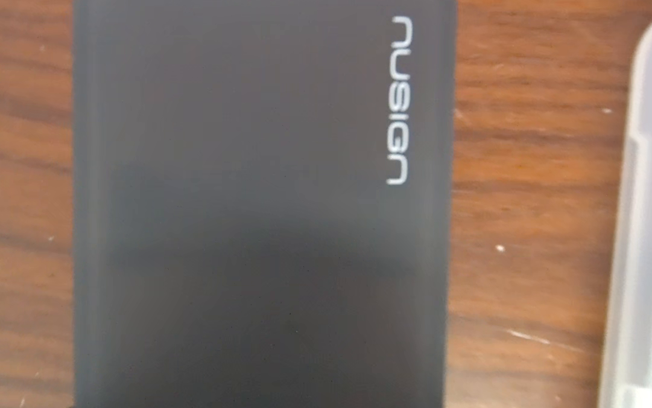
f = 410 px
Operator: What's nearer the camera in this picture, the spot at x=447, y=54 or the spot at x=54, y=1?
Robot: spot at x=447, y=54
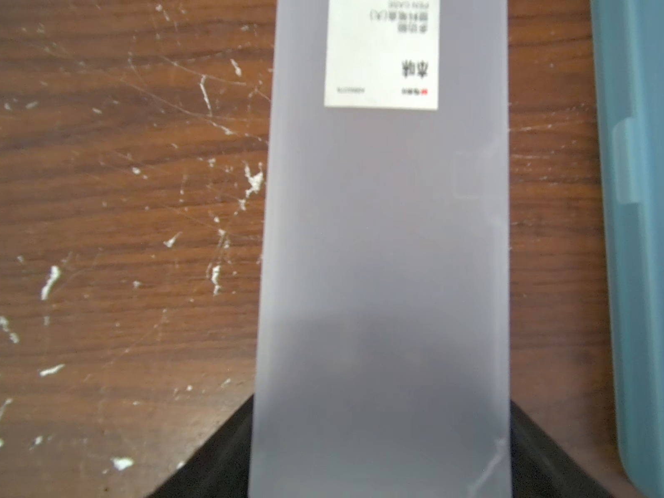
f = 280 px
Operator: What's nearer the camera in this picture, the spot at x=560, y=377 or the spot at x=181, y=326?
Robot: spot at x=560, y=377
